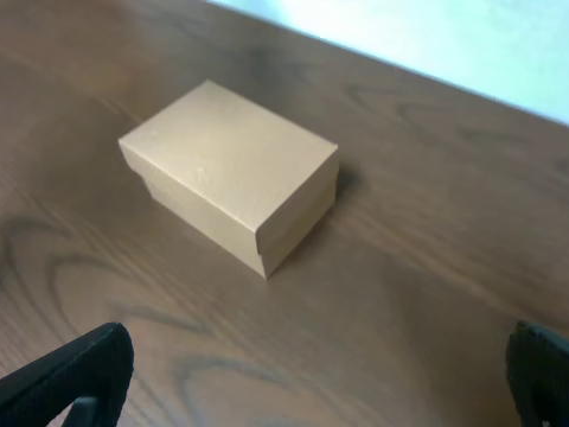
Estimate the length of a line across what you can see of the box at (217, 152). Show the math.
Physical size ≈ 21.4 cm
Edge pixels: (161, 112), (315, 222)
Size in the image = √((315 − 161)² + (222 − 112)²) = 189 px
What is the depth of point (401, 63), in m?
0.671
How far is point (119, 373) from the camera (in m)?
0.091
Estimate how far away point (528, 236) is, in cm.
46.0
